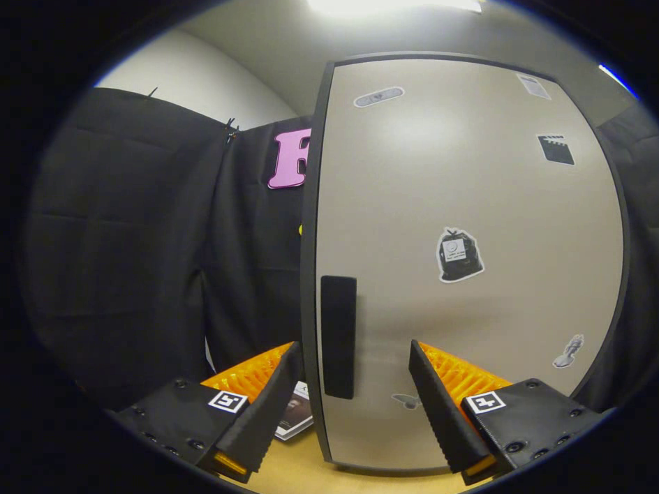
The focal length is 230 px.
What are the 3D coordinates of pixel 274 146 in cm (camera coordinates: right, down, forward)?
(-29.5, -57.5, 100.1)

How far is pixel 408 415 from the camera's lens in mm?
181

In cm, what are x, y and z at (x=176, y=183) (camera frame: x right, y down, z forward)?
(-88.7, -41.0, 100.9)

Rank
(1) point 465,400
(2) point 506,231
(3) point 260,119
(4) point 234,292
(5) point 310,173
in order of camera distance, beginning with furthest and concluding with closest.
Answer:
(3) point 260,119, (4) point 234,292, (5) point 310,173, (2) point 506,231, (1) point 465,400

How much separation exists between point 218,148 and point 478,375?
1.449m

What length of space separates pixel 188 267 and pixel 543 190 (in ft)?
4.065

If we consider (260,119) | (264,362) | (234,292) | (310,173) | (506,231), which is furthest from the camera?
(260,119)

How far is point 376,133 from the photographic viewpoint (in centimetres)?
20.7

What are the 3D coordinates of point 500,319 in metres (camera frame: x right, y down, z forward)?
(0.157, 0.078, 0.153)

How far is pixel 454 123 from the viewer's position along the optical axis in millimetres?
173

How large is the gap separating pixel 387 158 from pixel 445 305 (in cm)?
17.2

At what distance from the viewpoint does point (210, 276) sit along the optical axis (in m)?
0.943

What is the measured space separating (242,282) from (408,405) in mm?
860

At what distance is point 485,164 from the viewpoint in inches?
6.37

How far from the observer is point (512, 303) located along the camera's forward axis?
148mm

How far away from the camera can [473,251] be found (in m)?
0.168

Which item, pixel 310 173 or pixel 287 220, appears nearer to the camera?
pixel 310 173

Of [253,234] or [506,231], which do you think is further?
[253,234]

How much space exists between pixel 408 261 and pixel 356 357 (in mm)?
128

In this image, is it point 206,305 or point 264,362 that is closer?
point 264,362

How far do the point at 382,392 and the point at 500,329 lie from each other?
0.149 m

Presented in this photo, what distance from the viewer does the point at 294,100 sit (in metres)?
1.873

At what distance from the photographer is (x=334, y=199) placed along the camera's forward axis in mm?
223
